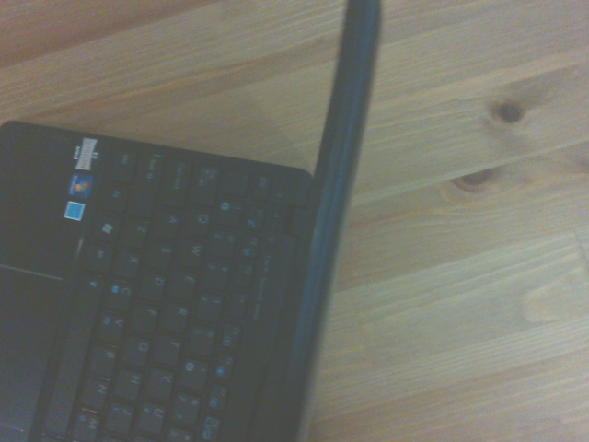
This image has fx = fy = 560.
Is the keyboard near <176, 305> less than 19 centimetres from the camera?
a) Yes
b) No
b)
How far into the scene is point <160, 264>, counting from the camera?
a) 58.8 centimetres
b) 32.3 centimetres
c) 17.7 centimetres
d) 107.2 centimetres
b)
How far is point <71, 424> from me, looking through this camera?
a) 31.4 centimetres
b) 45.2 centimetres
a)
Quick check: how far is point <71, 424> from the keyboard near <176, 305>?
a) 8.7 centimetres
b) 17.1 centimetres
a)
Is it more than 26 centimetres from the camera to point <28, 160>?
a) Yes
b) No
a)
how far point <189, 174> from point <233, 234>
a) 1.5 centimetres
b) 2.6 centimetres
c) 4.5 centimetres
c)
